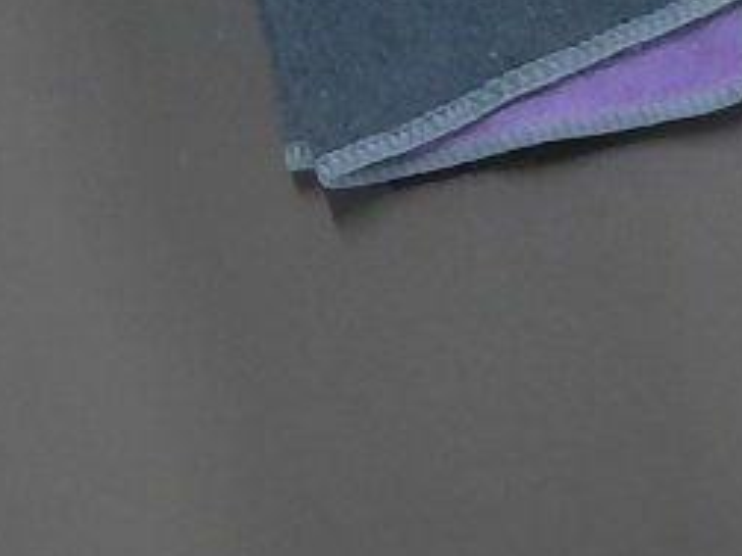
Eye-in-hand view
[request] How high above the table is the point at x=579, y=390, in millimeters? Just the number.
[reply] 0
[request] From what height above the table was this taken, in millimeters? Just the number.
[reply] 313
